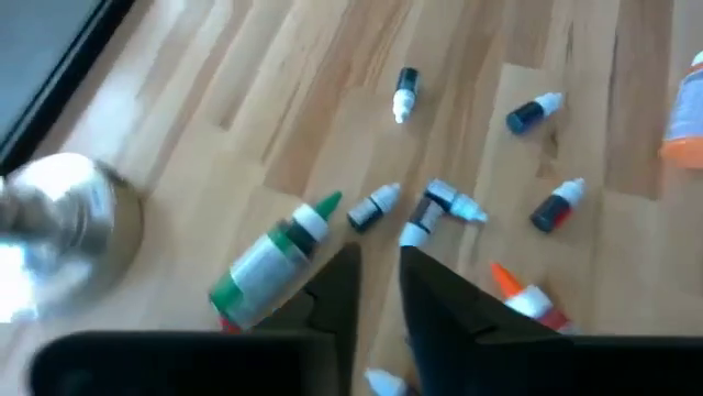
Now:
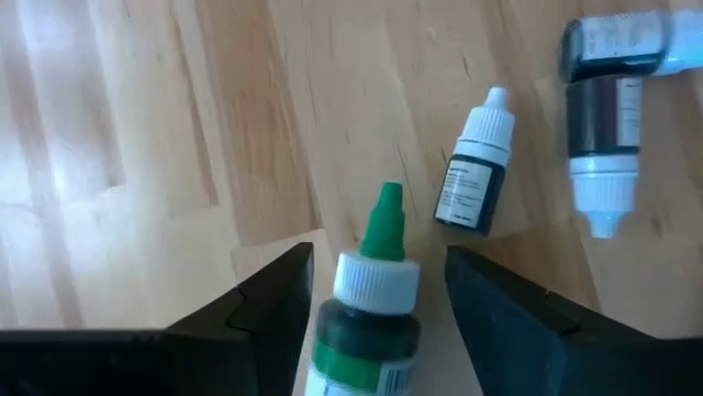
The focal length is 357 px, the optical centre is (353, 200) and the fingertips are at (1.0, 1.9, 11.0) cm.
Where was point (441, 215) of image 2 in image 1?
[350, 213]
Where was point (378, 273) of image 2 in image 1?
[314, 216]
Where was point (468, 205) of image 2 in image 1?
[362, 216]
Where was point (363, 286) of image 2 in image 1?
[306, 217]
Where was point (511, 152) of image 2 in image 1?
[389, 208]
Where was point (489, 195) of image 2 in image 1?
[371, 218]
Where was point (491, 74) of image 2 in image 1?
[400, 178]
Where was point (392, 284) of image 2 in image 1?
[317, 223]
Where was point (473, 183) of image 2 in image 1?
[368, 210]
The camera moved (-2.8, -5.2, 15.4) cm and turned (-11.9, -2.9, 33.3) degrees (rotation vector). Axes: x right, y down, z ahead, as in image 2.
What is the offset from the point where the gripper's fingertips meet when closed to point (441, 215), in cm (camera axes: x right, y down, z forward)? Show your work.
In image 1: (350, 213)
Lens distortion: small
With the camera's turn undone = (350, 213) rotated by (11.9, 2.9, -33.3) degrees = (354, 137)
Parallax in x = 354 - 441 = -87 px
Pixels from centre = 354 - 353 = 1 px
Depth = (focal length * move right - pixels from centre * move ahead) / parallax = (357 * (-2.8) - 1 * 15.4) / (-87) = (-999.6 - 15.4) / (-87) = -1015 / (-87) = 11.7 cm
Right of the camera = (x - centre x) * depth / focal length = (441 - 353) * 11.7 / 357 = 2.9 cm
Down from the camera = (y - centre y) * depth / focal length = (215 - 200) * 11.7 / 357 = 0.5 cm
Offset = (right, down, depth) - fingertips = (2.9, 0.5, 11.7) - (1.0, 1.9, 11.0) = (1.9, -1.4, 0.7) cm
Is that point where the fingertips would close? maybe
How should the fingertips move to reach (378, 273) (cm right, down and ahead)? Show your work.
In image 1: (314, 216)
Lens distortion: small
With the camera's turn undone = (314, 216) rotated by (11.9, 2.9, -33.3) degrees = (325, 159)
Parallax in y = 159 - 273 = -114 px
Pixels from centre = 159 - 200 = -41 px
Depth = (focal length * move down - pixels from centre * move ahead) / parallax = (357 * (-5.2) - (-41) * 15.4) / (-114) = (-1856.4 - (-631.4)) / (-114) = -1225 / (-114) = 10.7 cm
Right of the camera = (x - centre x) * depth / focal length = (378 - 353) * 10.7 / 357 = 0.7 cm
Down from the camera = (y - centre y) * depth / focal length = (273 - 200) * 10.7 / 357 = 2.2 cm
Offset = (right, down, depth) - fingertips = (0.7, 2.2, 10.7) - (1.0, 1.9, 11.0) = (-0.3, 0.3, -0.3) cm
Is that point where the fingertips would close? yes
